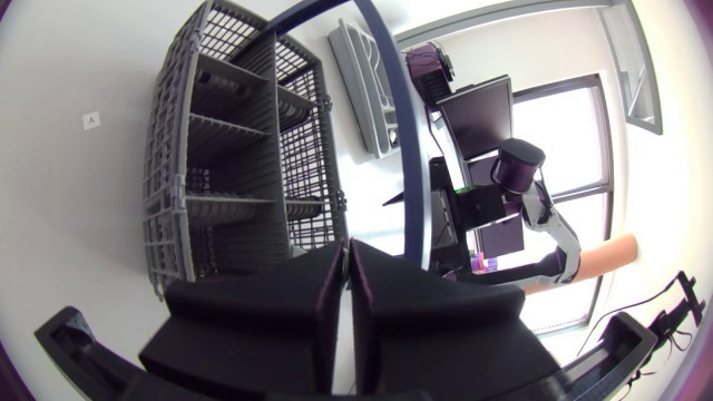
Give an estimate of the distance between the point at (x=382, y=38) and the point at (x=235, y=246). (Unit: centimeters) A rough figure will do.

It's about 19cm.

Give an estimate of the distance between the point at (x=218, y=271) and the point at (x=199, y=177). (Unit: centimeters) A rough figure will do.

It's about 9cm.

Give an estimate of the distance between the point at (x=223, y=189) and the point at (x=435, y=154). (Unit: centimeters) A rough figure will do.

It's about 131cm.

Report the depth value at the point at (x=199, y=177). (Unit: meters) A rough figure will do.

It's about 0.22m away.

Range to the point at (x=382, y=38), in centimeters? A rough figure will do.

13cm, roughly.

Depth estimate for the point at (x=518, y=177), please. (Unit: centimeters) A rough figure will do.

The camera is 27cm from the point at (x=518, y=177).

